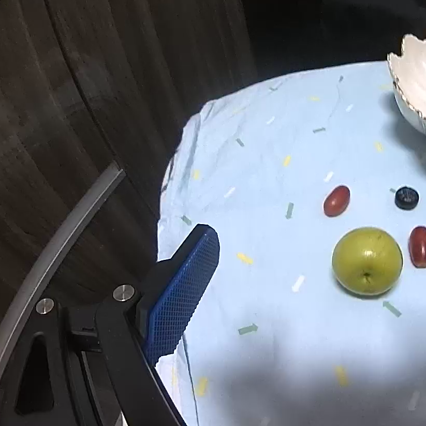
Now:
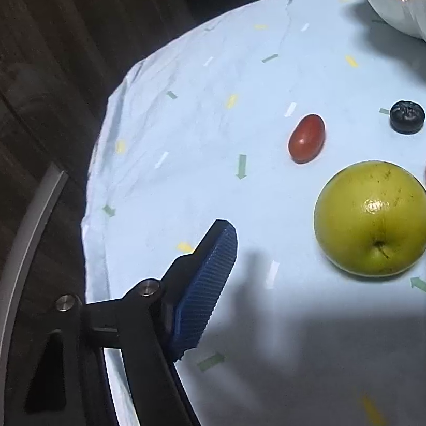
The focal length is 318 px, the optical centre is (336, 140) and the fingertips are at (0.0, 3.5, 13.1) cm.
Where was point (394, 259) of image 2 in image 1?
[373, 285]
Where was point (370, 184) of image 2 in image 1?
[367, 240]
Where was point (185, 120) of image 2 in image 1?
[249, 167]
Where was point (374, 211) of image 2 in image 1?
[366, 256]
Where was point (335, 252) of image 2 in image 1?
[341, 275]
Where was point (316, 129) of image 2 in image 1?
[344, 196]
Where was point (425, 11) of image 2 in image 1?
out of view
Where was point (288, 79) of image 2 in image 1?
[330, 153]
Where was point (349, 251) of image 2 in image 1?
[348, 276]
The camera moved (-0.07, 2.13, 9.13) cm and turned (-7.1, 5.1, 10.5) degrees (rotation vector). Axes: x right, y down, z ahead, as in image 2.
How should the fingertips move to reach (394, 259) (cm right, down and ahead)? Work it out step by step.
Match in image 1: (373, 285)
Lens distortion: too large to triangulate
Depth by eye: about 11.3 cm
Right of the camera: about 2.2 cm
Down from the camera: about 4.5 cm
Offset = (right, down, depth) - fingertips = (2.2, 4.5, 11.3) - (0.0, 3.5, 13.1) = (2.2, 1.0, -1.8) cm
If I closed now, would that point be between the fingertips? maybe
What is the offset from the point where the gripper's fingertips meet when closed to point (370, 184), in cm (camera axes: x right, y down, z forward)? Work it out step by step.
Match in image 1: (367, 240)
Lens distortion: too large to triangulate
Depth by eye: about 11.5 cm
Right of the camera = (x - centre x) * depth / focal length = (370 - 336) * 11.5 / 318 = 1.2 cm
Down from the camera = (y - centre y) * depth / focal length = (184 - 140) * 11.5 / 318 = 1.6 cm
Offset = (right, down, depth) - fingertips = (1.2, 1.6, 11.5) - (0.0, 3.5, 13.1) = (1.2, -1.9, -1.6) cm
If I closed now, would that point be between the fingertips? no
